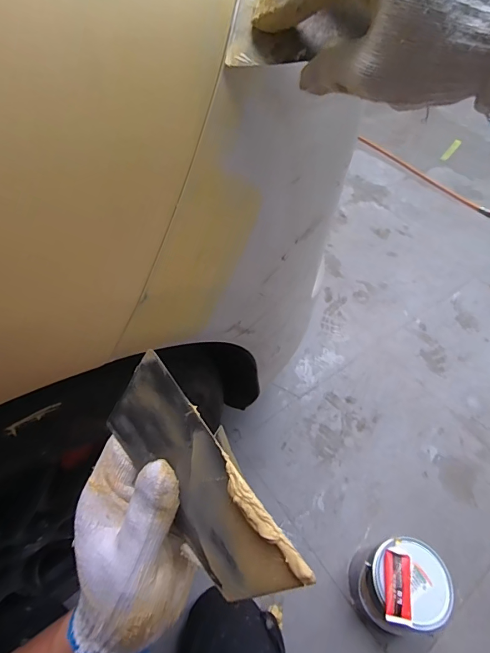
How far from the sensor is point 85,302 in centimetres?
26.7

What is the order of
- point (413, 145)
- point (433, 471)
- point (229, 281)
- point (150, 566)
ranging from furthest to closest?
1. point (413, 145)
2. point (433, 471)
3. point (229, 281)
4. point (150, 566)

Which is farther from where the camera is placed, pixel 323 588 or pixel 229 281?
pixel 323 588

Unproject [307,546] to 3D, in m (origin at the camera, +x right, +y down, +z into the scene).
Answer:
(0.143, 0.506, 0.903)

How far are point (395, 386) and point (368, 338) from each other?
0.615ft

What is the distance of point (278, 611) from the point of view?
0.81 meters

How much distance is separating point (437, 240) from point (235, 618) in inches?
59.36

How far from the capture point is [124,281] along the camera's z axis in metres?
0.28

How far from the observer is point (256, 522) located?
19.4 centimetres

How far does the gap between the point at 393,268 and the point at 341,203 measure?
38.9 centimetres

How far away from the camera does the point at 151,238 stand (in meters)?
0.27

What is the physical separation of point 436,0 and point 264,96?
144 mm

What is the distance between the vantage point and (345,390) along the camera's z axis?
1172 mm

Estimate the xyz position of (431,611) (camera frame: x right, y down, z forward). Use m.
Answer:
(0.346, 0.529, 0.731)

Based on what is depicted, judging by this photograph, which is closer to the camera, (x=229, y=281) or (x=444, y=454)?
(x=229, y=281)

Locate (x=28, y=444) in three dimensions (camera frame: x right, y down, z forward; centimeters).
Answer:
(-20.0, 10.9, 36.1)

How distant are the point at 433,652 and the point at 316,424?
0.52 metres

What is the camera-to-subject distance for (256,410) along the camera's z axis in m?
1.09

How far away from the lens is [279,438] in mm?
1059

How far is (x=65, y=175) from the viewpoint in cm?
22.2

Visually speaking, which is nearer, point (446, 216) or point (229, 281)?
point (229, 281)

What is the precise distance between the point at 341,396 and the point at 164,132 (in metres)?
1.03

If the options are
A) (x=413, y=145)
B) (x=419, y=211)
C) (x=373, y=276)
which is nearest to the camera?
(x=373, y=276)
